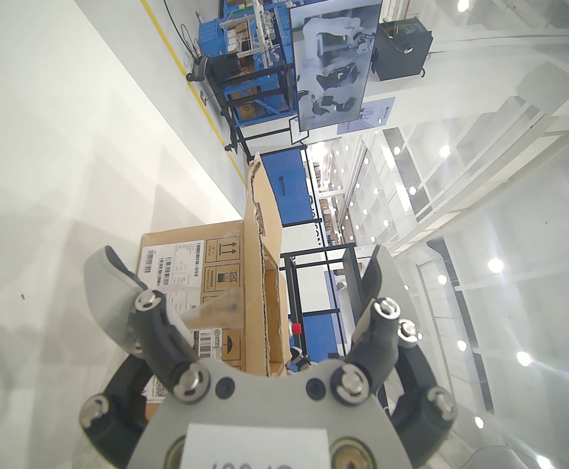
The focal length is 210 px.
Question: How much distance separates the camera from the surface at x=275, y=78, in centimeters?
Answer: I'd say 248.8 cm.

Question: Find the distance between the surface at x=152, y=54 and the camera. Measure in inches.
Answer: Roughly 56.9 in from the viewpoint.

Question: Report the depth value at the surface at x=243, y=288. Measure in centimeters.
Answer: It's 24.7 cm away.

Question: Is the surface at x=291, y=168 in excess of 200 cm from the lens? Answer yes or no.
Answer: Yes

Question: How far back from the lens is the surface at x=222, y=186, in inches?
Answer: I'd say 100.2 in.

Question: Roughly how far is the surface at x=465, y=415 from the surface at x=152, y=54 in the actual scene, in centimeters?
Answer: I get 736.9 cm.

